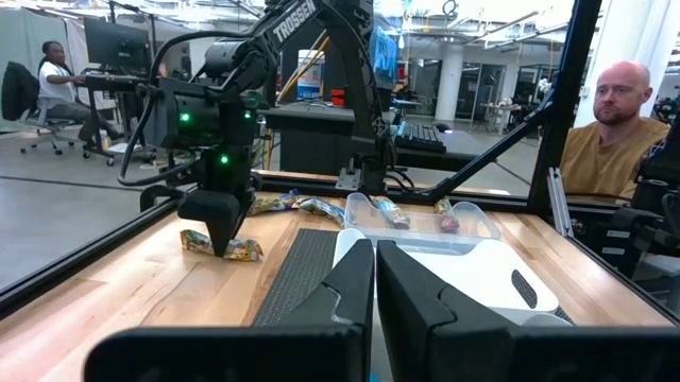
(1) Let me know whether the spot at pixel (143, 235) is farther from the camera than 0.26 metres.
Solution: yep
